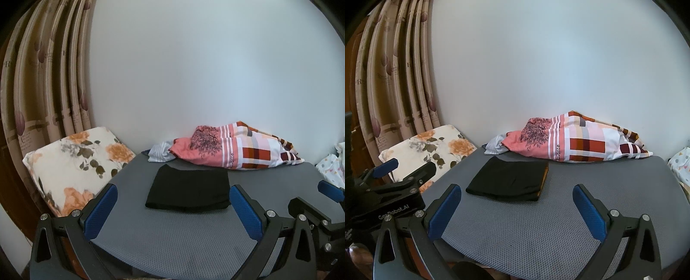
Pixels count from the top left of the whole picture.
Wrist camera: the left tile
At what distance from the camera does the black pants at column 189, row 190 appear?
44.7 centimeters
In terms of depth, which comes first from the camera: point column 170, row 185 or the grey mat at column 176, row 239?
The grey mat at column 176, row 239
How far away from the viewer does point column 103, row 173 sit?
55.9 centimeters
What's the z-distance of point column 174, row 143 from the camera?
71.3 centimeters
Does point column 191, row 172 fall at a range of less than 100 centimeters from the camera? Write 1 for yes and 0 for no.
1
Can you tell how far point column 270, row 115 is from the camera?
61.6 centimeters
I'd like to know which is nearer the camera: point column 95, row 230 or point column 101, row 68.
Point column 95, row 230
